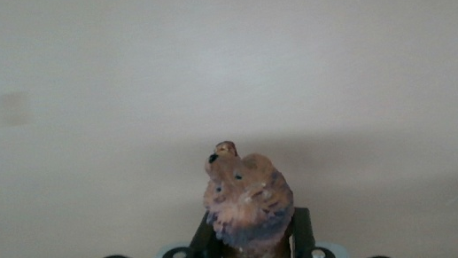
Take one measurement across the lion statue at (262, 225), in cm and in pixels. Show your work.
Actual span ≈ 2.9 cm
Endpoints: (212, 225), (290, 225)
Apparent span = 290 - 212 = 78 px
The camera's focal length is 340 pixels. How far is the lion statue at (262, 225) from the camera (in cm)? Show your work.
Distance from the camera = focal length · actual span / apparent span = 340 · 2.9 / 78 = 12.6 cm
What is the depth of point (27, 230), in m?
0.304
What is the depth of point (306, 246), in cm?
12.5
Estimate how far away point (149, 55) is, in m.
0.309
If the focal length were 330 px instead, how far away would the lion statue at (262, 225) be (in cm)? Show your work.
Distance from the camera = focal length · actual span / apparent span = 330 · 2.9 / 78 = 12.3 cm
